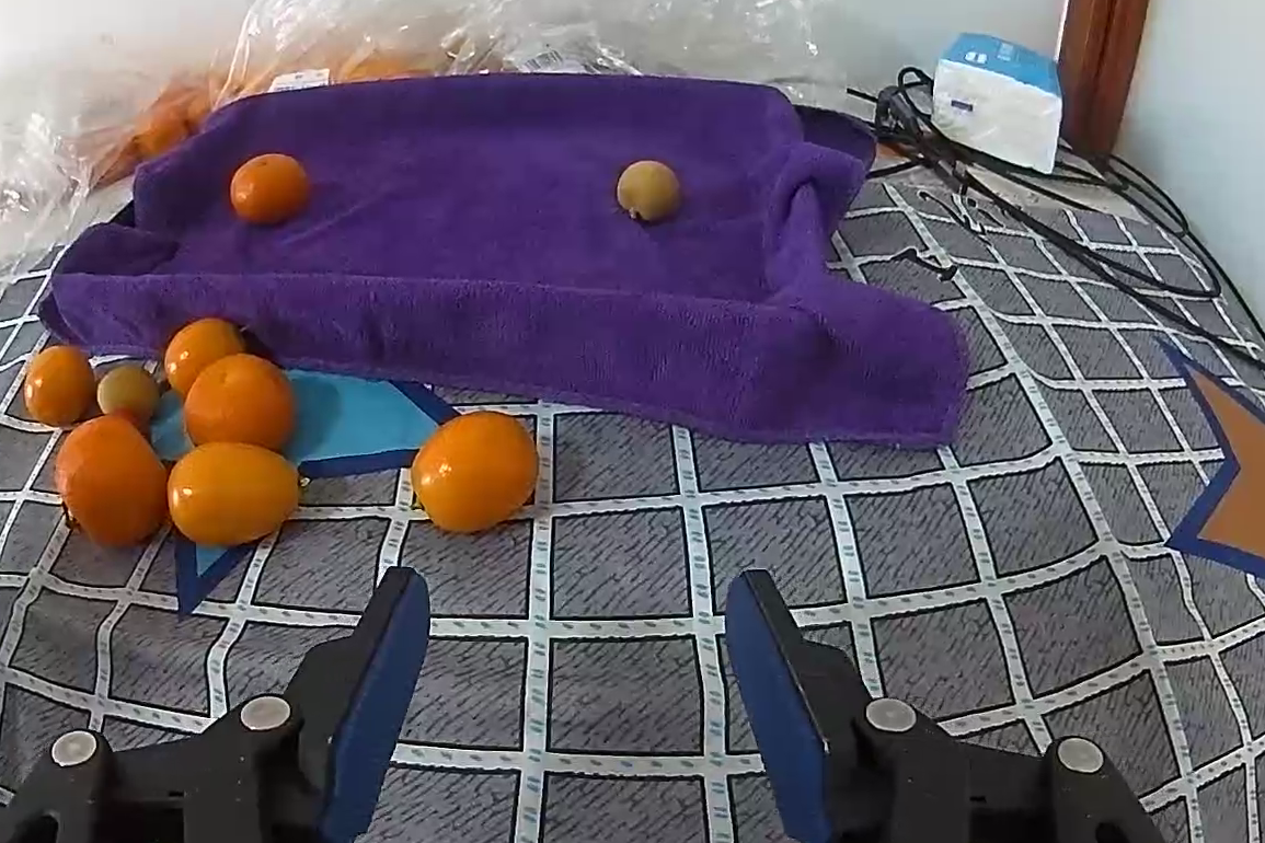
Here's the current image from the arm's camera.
> To bring the camera into contact with one of the round orange fruit at (475, 474) or the small yellow fruit at (646, 187), which needs more travel?
A) the small yellow fruit
B) the round orange fruit
A)
> If the picture were rotated 90 degrees clockwise, would the small yellow fruit at (646, 187) appear above or below the oval orange fruit at (244, 400)?
A) below
B) above
A)
> If this photo were mirrored left to right, would the oval orange fruit at (244, 400) end up on the right half?
A) yes
B) no
A)
